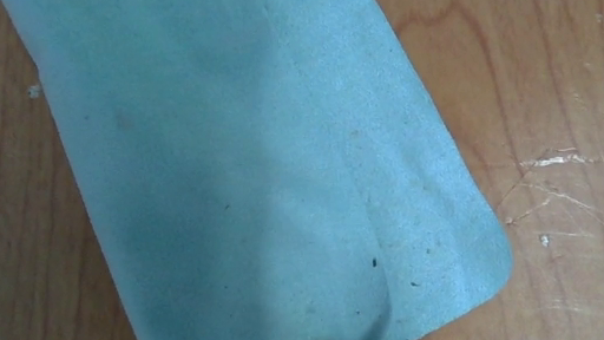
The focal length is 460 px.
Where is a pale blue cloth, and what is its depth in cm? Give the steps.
Pixel: (290, 216)
Endpoints: (86, 204), (414, 71)
Size in pixels = √((414 − 86)² + (204 − 71)²) = 354 px
Physical size ≈ 7.7 cm
Distance = focal length × physical size / size in pixels = 460 × 7.7 / 354 = 10.0 cm
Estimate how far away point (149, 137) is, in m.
0.098
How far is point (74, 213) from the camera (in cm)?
10.0
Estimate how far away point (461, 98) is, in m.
0.102
